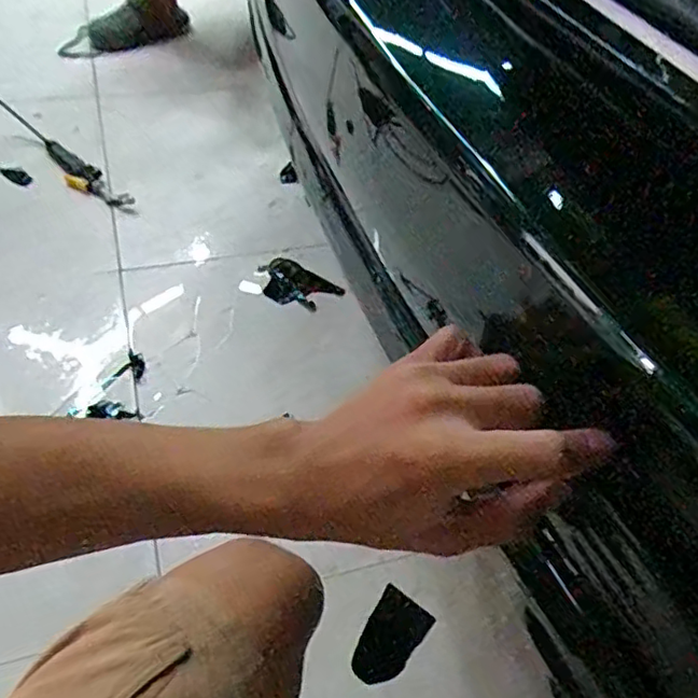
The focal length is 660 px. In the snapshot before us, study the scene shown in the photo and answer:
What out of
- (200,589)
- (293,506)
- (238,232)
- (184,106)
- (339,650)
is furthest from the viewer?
(184,106)

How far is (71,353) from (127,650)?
766 mm

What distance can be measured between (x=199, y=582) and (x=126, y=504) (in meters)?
0.204

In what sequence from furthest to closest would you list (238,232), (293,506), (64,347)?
(238,232)
(64,347)
(293,506)

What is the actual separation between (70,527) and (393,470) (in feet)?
0.509

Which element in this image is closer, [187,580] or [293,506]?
[293,506]

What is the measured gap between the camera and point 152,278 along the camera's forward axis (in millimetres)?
1122

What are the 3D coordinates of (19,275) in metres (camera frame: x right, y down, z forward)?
(-0.530, -0.119, 1.062)

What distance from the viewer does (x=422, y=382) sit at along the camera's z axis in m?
0.265

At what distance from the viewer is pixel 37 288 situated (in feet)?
3.510

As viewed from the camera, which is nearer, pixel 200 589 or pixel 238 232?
pixel 200 589

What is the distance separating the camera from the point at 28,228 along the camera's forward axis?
109.8 cm

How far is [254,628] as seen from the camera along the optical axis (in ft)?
1.518

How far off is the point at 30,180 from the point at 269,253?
1.464 feet

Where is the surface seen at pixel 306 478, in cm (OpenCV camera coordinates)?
(-1.8, 5.5, 27.9)

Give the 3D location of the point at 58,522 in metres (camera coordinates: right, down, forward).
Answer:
(-0.132, 0.079, 0.300)

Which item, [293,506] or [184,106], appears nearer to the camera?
[293,506]

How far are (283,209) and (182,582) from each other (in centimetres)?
87.6

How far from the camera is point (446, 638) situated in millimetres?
761

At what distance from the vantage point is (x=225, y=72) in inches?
53.28

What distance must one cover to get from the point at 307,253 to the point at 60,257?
1.337 ft

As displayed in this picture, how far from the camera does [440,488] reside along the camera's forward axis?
0.256 meters

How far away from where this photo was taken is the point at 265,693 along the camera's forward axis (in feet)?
1.488
